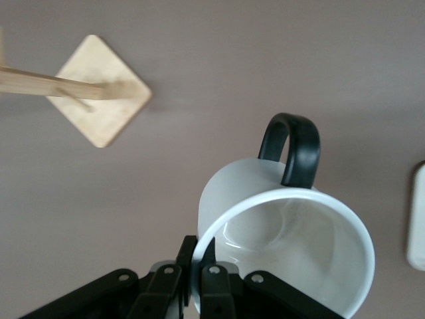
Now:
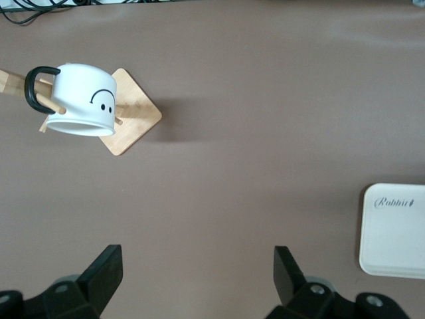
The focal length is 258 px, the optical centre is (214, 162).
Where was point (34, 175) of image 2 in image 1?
[7, 178]
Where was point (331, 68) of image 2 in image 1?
[373, 8]
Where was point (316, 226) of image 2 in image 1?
hidden
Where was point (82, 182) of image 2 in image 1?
[64, 182]
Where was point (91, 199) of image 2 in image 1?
[78, 201]
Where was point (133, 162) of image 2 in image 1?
[123, 154]
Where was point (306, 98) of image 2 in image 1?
[338, 54]
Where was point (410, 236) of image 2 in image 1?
out of view
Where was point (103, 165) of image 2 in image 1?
[86, 161]
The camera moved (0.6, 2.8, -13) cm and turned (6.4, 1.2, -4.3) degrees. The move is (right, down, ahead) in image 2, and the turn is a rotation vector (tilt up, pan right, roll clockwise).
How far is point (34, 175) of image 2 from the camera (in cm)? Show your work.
Same point in image 1: (7, 178)
Lens distortion: small
With the camera's turn undone = (7, 178) rotated by (-6.4, -1.2, 4.3) degrees = (-6, 191)
Disparity in x = -6 - 34 = -40 px
Pixels from centre = -6 - 214 = -220 px
Depth = (focal length * move right - pixels from centre * move ahead) / disparity = (258 * 0.6 - (-220) * (-13)) / (-40) = (154.8 - 2860) / (-40) = -2705.2 / (-40) = 67.6 cm
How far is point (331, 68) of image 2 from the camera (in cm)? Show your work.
Same point in image 1: (373, 8)
Lens distortion: small
With the camera's turn undone = (373, 8) rotated by (-6.4, -1.2, 4.3) degrees = (367, 57)
Disparity in x = 367 - 331 = 36 px
Pixels from centre = 367 - 214 = 153 px
Depth = (focal length * move right - pixels from centre * move ahead) / disparity = (258 * 0.6 - 153 * (-13)) / 36 = (154.8 - (-1989)) / 36 = 2143.8 / 36 = 59.6 cm
